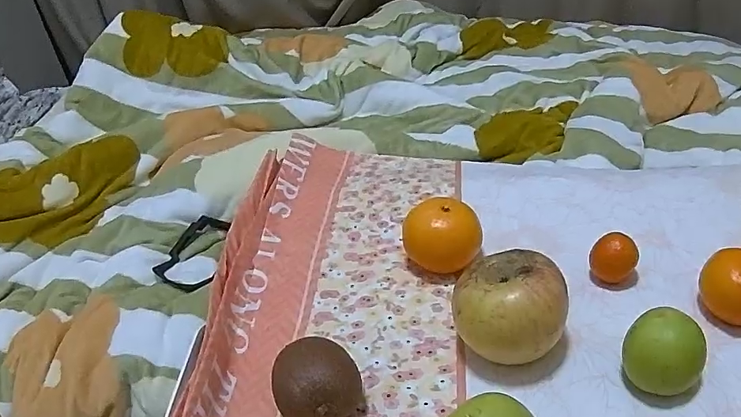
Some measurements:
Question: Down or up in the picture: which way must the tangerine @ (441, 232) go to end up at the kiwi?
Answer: down

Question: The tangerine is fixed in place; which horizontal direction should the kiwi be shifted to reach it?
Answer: right

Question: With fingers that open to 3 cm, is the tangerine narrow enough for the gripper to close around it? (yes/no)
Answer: no

